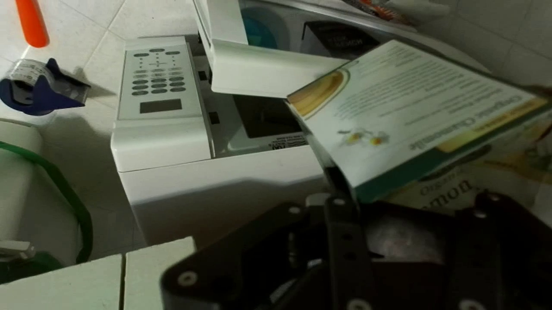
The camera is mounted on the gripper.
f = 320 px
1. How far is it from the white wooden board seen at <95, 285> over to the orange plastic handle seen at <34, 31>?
36.3 cm
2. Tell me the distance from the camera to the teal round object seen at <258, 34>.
45.7 cm
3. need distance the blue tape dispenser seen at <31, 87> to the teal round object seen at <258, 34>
30.5 cm
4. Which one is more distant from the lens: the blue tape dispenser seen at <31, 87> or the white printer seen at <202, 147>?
The blue tape dispenser
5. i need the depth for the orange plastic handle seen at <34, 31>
39.8 cm
